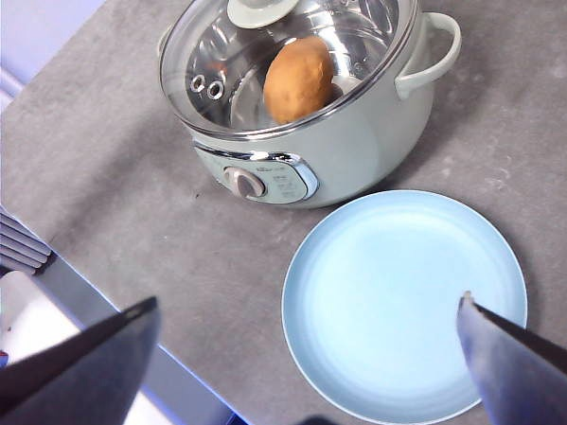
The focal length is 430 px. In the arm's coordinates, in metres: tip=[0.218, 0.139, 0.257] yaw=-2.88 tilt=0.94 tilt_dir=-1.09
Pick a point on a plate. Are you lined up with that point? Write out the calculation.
Plate: at (380, 274)
Where the gripper would land if it went straight down: (393, 413)
Offset right in the image ≈ -0.001 m
Offset up in the image ≈ 0.114 m
Image right, in the arm's axes = (cos(yaw), sin(yaw)) = (cos(-2.88), sin(-2.88)) = (-0.966, -0.259)
Image up, in the arm's axes = (-sin(yaw), cos(yaw)) = (0.259, -0.966)
Move = offset right × image right + offset up × image up = -0.001 × (-0.966, -0.259) + 0.114 × (0.259, -0.966) = (0.030, -0.110) m
Target = tip + move = (0.218, 0.139) + (0.030, -0.110) = (0.248, 0.029) m
Length of the move = √(0.030² + (-0.110)²) = 0.114 m
Lined up (within 0.02 m)? 0.114 ≥ 0.02, so no
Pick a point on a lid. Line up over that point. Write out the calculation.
Lid: at (215, 61)
Where the gripper would land if it went straight down: (393, 413)
Offset right in the image ≈ -0.140 m
Offset up in the image ≈ 0.320 m
Image right, in the arm's axes = (cos(yaw), sin(yaw)) = (cos(-2.88), sin(-2.88)) = (-0.966, -0.259)
Image up, in the arm's axes = (-sin(yaw), cos(yaw)) = (0.259, -0.966)
Move = offset right × image right + offset up × image up = -0.140 × (-0.966, -0.259) + 0.320 × (0.259, -0.966) = (0.218, -0.273) m
Target = tip + move = (0.218, 0.139) + (0.218, -0.273) = (0.436, -0.134) m
Length of the move = √(0.218² + (-0.273)²) = 0.349 m
Lined up to begin with (within 0.02 m)? 0.349 ≥ 0.02, so no
